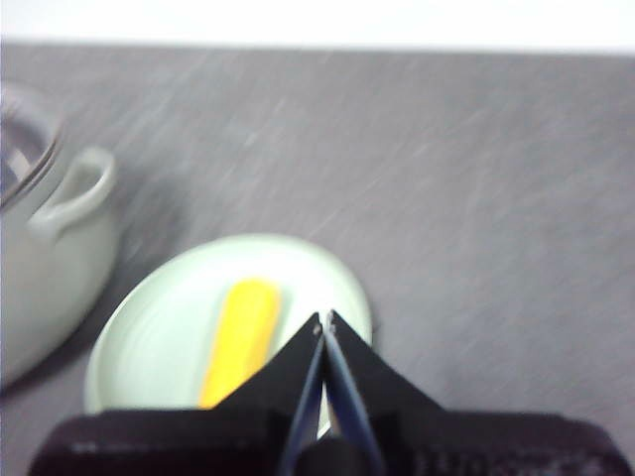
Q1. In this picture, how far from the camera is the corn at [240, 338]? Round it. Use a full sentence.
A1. The distance from the camera to the corn at [240, 338] is 12 inches.

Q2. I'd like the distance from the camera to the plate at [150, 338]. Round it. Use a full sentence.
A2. Looking through the camera, the plate at [150, 338] is about 14 inches away.

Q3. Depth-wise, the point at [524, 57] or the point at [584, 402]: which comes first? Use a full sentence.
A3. Of the point at [584, 402] and the point at [524, 57], the one nearer the lens is the point at [584, 402].

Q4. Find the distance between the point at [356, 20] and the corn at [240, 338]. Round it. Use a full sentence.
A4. The Euclidean distance from the point at [356, 20] to the corn at [240, 338] measures 23 inches.

